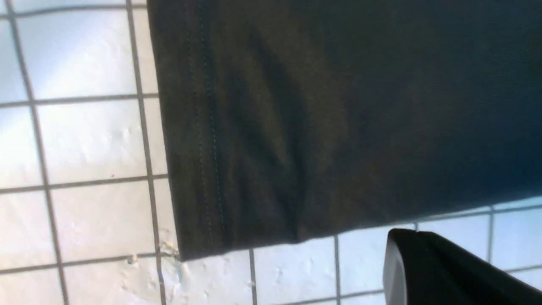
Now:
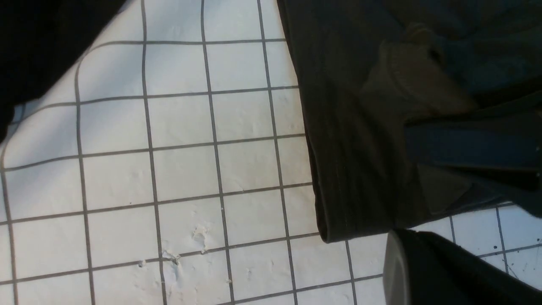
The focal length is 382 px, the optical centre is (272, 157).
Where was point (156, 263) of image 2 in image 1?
[152, 259]
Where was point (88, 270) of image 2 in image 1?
[57, 266]
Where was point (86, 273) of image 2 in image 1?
[54, 270]
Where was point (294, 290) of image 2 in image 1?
[338, 297]
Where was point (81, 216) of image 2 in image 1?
[41, 192]
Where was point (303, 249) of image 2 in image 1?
[355, 245]
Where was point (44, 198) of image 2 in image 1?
out of view
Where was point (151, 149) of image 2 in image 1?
[142, 96]
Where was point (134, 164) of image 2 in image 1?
[117, 118]
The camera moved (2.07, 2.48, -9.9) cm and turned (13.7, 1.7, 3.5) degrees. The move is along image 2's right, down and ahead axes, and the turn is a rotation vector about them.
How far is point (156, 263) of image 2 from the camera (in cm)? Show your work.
Same point in image 1: (152, 259)
Lens distortion: small
With the camera's turn undone = (152, 259) rotated by (-13.7, -1.7, -3.5) degrees = (136, 376)
Shift in y = 376 − 263 = 113 px
Pixels from centre = 376 − 157 = 219 px
Depth = (focal length × move down − pixels from centre × move ahead) ÷ shift = (382 × 2.48 − 219 × (-9.9)) ÷ 113 = (947.36 − (-2168.1)) ÷ 113 = 3115.46 ÷ 113 = 27.6 cm
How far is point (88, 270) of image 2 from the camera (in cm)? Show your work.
Same point in image 1: (57, 266)
Lens distortion: small
With the camera's turn undone = (57, 266) rotated by (-13.7, -1.7, -3.5) degrees = (27, 393)
Shift in y = 393 − 270 = 123 px
Pixels from centre = 393 − 157 = 236 px
Depth = (focal length × move down − pixels from centre × move ahead) ÷ shift = (382 × 2.48 − 236 × (-9.9)) ÷ 123 = (947.36 − (-2336.4)) ÷ 123 = 3283.76 ÷ 123 = 26.7 cm
